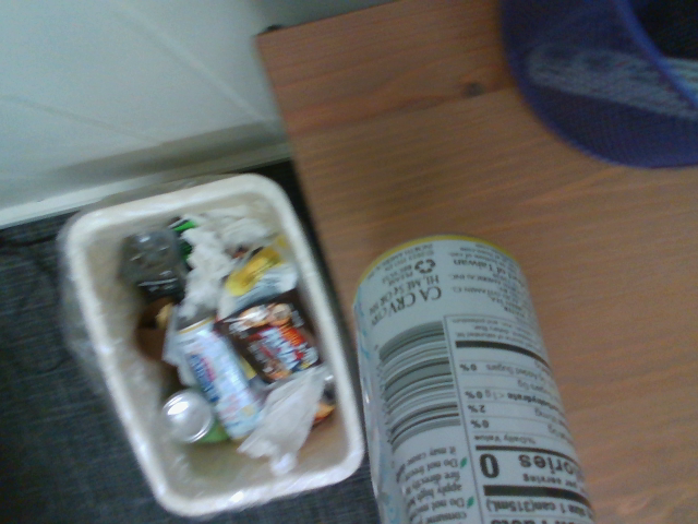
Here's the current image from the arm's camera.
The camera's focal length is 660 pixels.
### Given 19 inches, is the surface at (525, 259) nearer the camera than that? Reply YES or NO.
YES

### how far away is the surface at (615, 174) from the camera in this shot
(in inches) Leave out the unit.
10.1

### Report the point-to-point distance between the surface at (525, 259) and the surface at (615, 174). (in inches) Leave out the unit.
1.9

